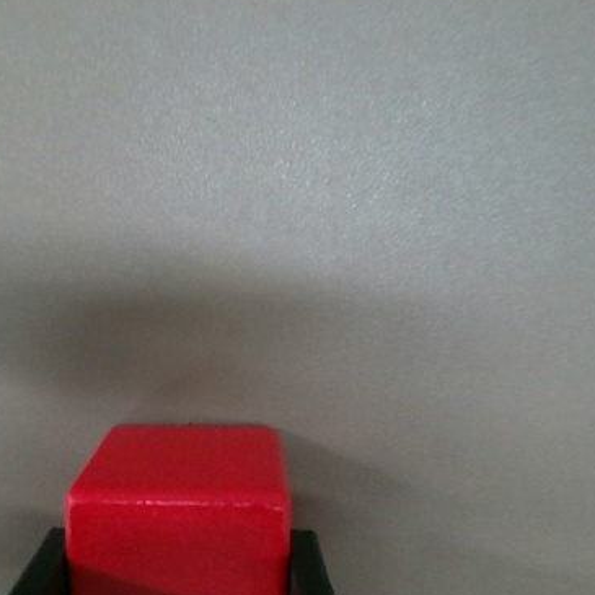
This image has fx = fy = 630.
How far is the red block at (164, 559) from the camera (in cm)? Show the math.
Actual span ≈ 4.7 cm
Endpoints: (69, 559), (287, 559)
Apparent span = 287 − 69 = 218 px
Distance from the camera = focal length × actual span / apparent span = 630 × 4.7 / 218 = 13.6 cm
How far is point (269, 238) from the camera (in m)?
0.165
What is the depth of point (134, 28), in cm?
15.7
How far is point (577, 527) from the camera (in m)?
0.177
